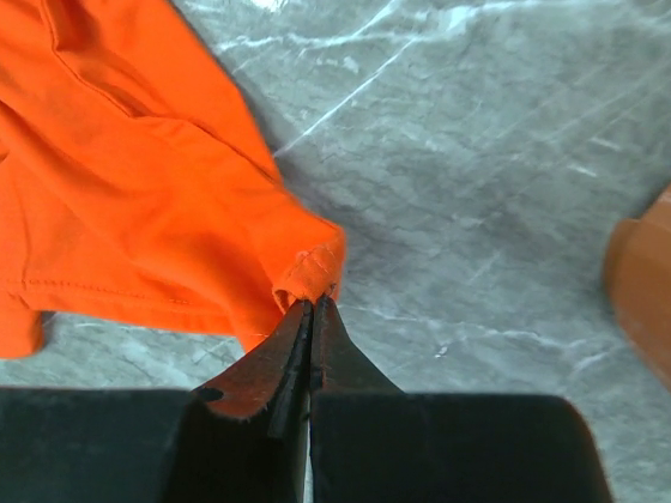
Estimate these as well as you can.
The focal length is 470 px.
The 3D distance between the spot at pixel (107, 47) and the spot at pixel (56, 282) comes to 0.131 m.
The spot at pixel (552, 199) and the spot at pixel (157, 381) are 0.264 m apart.
The estimated distance from the spot at pixel (350, 355) to the spot at pixel (422, 149) is 0.176 m.
Looking at the spot at pixel (56, 282) and the spot at pixel (350, 355), the camera sits closer to the spot at pixel (350, 355).
The z-distance from the camera to the spot at pixel (236, 95) is 0.234 m.
The estimated depth of the spot at pixel (107, 47) from the camera is 0.228 m.
